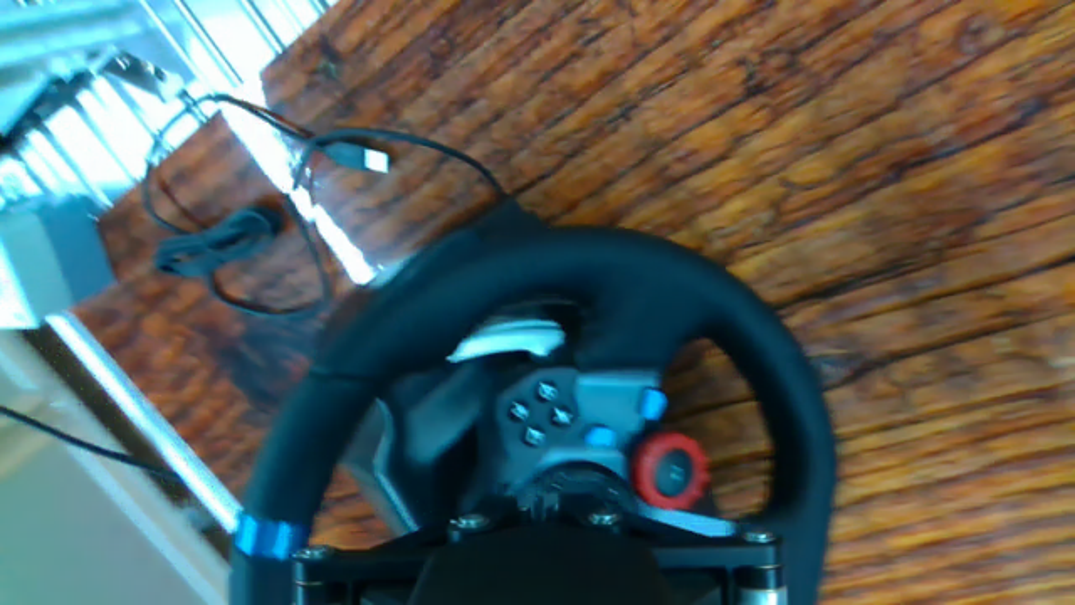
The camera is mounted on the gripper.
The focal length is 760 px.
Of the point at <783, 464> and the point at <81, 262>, the point at <783, 464> is higher.
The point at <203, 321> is 0.0 inches above the table.
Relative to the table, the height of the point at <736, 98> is 0.0 inches.
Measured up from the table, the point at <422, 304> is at 6.7 inches.
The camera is 15.6 inches above the table.
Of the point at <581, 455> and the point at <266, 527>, the point at <266, 527> is higher.
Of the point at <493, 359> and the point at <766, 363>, the point at <766, 363> is lower.
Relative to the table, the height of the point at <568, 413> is 5.7 inches.
